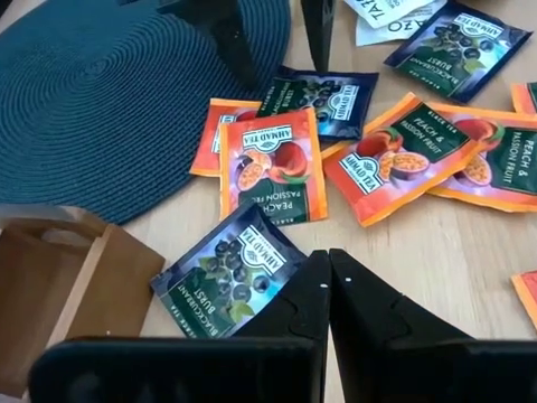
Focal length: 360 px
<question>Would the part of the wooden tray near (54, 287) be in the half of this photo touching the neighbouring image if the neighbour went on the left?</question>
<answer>Yes</answer>
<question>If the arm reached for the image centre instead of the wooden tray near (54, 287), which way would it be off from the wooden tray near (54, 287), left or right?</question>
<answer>Right</answer>
